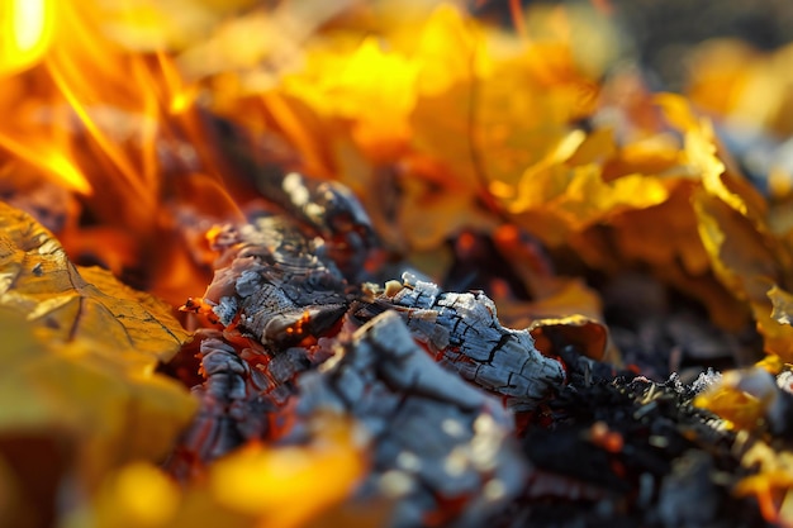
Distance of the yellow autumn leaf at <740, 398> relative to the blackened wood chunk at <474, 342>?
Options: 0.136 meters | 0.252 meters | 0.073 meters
0.073 meters

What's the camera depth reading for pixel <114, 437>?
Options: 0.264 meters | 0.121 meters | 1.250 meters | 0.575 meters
0.264 meters

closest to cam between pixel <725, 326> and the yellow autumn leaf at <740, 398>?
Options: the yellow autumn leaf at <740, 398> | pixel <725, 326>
the yellow autumn leaf at <740, 398>

